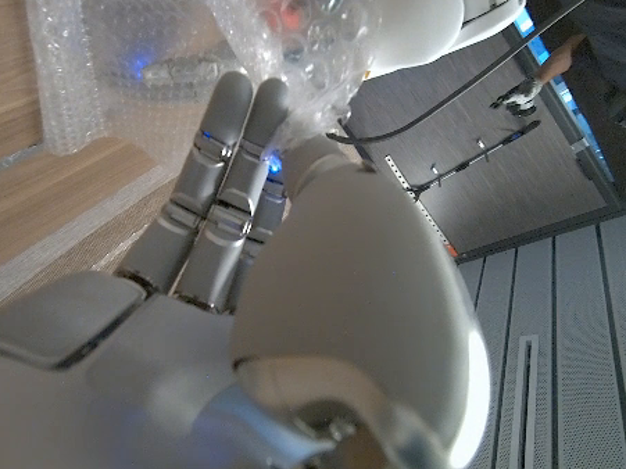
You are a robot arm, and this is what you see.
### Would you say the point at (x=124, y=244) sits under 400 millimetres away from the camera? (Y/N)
N

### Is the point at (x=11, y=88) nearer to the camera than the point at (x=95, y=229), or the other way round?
point at (x=11, y=88)

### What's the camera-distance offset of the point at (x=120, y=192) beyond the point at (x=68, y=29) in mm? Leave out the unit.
362

